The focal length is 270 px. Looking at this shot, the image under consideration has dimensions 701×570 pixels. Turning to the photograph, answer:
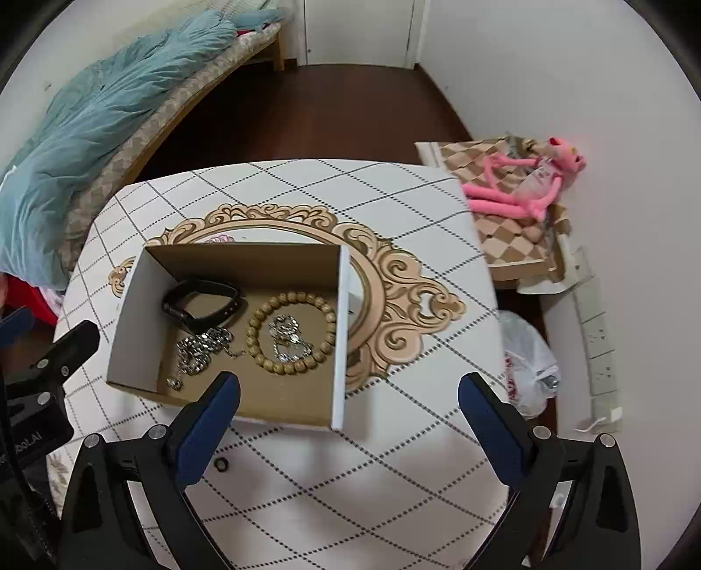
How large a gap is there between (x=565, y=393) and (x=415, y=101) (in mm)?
1660

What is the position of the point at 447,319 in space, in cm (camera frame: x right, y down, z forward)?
(9.2, 2.0, 24.0)

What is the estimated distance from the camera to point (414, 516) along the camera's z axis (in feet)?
0.544

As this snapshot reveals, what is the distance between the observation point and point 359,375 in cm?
21.8

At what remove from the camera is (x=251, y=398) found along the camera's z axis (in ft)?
0.670

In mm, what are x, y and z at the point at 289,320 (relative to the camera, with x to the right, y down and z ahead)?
(-51, 19, 233)

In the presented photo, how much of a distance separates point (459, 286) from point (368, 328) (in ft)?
0.336

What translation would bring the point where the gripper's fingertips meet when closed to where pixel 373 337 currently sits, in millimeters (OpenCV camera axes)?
(21, -2, 102)

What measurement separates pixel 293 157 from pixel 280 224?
2.917ft

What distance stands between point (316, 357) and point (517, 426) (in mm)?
168

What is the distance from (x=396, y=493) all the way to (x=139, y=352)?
0.808ft

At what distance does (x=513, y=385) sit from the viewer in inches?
18.29

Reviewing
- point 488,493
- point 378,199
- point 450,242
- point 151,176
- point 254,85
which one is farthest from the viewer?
point 254,85

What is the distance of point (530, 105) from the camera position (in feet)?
1.790

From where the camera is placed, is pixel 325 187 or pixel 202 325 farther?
pixel 325 187

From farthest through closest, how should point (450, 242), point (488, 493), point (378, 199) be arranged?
point (378, 199) → point (450, 242) → point (488, 493)

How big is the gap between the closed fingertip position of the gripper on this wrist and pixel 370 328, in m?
0.108

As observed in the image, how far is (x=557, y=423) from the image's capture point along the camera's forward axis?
0.510 metres

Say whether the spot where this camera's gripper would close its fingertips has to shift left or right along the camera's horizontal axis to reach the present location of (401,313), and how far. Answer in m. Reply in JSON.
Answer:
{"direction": "right", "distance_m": 0.047}

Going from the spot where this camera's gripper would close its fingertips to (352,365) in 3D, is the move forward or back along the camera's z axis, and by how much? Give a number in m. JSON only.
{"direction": "forward", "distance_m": 0.092}

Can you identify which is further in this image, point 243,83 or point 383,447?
point 243,83

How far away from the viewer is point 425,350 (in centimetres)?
22.8

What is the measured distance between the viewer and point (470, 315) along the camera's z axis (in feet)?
0.793

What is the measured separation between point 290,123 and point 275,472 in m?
1.399

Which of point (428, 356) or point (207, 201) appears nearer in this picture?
point (428, 356)

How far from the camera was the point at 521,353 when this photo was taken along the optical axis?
52.5 centimetres

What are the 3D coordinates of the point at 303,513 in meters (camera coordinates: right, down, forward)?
(-0.036, 0.175, 0.166)
